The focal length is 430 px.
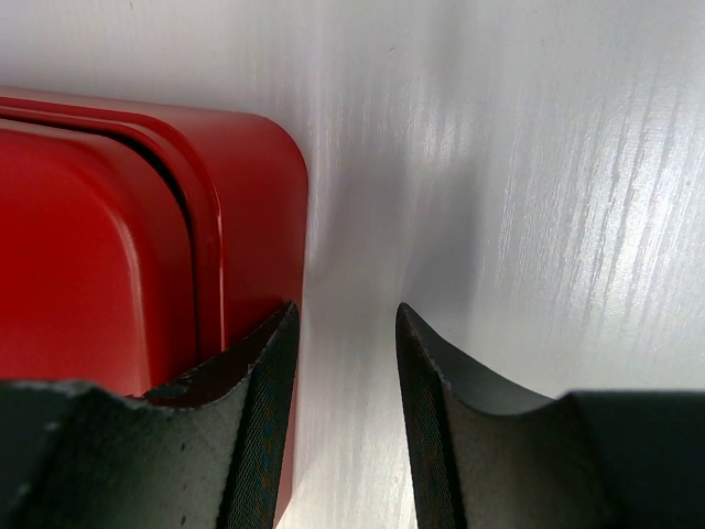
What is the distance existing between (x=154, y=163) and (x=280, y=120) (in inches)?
2.28

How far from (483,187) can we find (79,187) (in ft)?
0.338

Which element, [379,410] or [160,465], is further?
[379,410]

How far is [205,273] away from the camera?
99 millimetres

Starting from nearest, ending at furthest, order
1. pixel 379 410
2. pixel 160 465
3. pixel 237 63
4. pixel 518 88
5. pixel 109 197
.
pixel 160 465
pixel 109 197
pixel 518 88
pixel 237 63
pixel 379 410

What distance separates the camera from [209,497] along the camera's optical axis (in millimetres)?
64

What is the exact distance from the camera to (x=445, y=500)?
0.237 ft

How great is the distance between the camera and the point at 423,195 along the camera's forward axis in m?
0.135

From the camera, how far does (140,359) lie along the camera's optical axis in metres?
0.092

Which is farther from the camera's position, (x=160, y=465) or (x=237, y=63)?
(x=237, y=63)

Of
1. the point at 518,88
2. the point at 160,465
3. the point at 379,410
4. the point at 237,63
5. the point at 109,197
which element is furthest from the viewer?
the point at 379,410

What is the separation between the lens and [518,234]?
0.130 m

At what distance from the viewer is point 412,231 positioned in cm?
14.0

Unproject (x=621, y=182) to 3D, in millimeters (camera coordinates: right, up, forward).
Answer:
(74, 23, 118)

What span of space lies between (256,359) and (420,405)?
0.122 feet

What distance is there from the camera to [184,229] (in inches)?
3.65

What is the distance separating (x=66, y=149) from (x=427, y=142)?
92 millimetres

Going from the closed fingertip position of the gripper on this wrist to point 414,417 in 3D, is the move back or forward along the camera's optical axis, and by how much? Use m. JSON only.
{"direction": "back", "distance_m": 0.049}

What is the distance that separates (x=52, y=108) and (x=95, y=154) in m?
0.033

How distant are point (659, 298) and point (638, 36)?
71mm

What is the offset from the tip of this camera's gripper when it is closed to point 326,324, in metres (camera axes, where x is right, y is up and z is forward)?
(-0.007, -0.004, 0.010)

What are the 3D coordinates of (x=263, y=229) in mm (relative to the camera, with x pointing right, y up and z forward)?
(-25, 9, 118)

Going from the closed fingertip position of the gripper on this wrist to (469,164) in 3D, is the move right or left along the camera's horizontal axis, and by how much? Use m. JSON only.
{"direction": "right", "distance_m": 0.037}

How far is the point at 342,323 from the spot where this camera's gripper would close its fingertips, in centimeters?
0.9

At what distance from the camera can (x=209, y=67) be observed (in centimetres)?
14.3

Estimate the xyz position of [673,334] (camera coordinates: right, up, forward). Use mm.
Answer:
(94, -21, 126)

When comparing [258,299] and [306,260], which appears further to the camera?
[306,260]
